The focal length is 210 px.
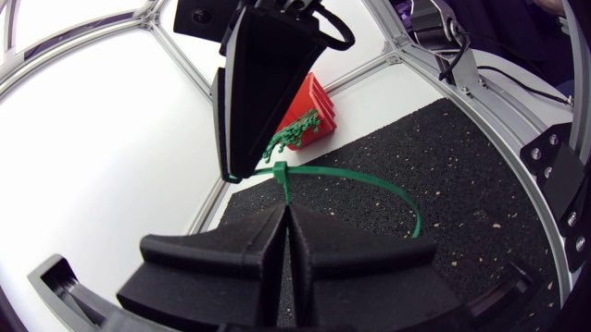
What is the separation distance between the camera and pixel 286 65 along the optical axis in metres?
0.10

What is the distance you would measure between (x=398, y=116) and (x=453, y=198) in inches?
9.59

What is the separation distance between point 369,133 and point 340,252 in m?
0.41

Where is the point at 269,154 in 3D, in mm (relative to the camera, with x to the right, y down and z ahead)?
(-54, -22, 424)

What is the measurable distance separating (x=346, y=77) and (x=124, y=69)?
31.42 inches

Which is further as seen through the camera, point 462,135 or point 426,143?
point 426,143

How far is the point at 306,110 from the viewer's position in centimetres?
67.3

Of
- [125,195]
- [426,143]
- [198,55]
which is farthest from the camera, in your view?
[198,55]

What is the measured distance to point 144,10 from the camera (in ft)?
1.69

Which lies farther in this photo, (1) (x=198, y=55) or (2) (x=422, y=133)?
(1) (x=198, y=55)

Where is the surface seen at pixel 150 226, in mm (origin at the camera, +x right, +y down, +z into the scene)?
(-391, 173, 457)

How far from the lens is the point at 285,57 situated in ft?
0.33

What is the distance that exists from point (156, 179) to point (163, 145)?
0.12 m

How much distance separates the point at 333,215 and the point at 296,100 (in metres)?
0.46

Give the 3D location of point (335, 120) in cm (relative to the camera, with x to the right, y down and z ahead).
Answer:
(11.1, -12.4, 56.0)

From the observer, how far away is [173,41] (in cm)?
66.4

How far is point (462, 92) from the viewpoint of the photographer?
25.3 centimetres

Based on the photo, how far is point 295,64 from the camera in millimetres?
104

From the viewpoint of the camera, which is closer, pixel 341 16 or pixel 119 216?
pixel 119 216

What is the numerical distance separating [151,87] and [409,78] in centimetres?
83.1

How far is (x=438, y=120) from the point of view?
288mm

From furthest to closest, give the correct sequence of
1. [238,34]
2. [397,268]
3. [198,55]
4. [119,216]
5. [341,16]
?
[198,55] > [341,16] > [119,216] > [238,34] > [397,268]

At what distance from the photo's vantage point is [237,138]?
92 millimetres
